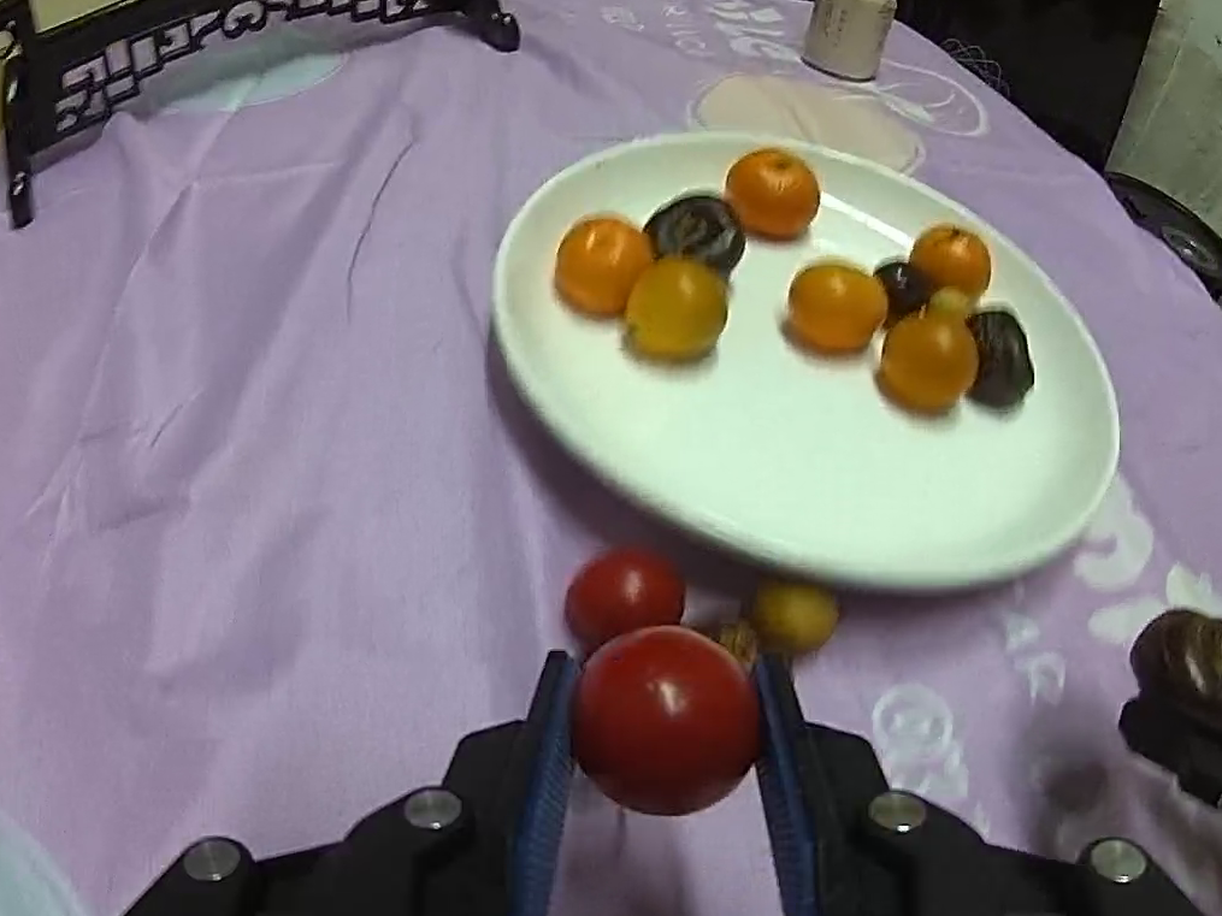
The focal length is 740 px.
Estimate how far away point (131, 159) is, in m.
0.340
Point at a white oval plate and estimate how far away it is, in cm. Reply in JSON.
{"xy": [778, 454], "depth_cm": 25.8}
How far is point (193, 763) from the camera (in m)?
0.163
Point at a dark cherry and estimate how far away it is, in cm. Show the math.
Pixel: (697, 226)
Edge pixels: (653, 216), (745, 242)
Size in the image = sqrt((745 - 653)^2 + (242 - 216)^2) = 96 px
Real size: about 3.9 cm
Depth = focal length * real size / size in the image = 740 * 3.9 / 96 = 30.1 cm
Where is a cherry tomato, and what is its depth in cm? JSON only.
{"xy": [663, 704], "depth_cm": 10.1}
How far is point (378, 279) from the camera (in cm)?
29.1
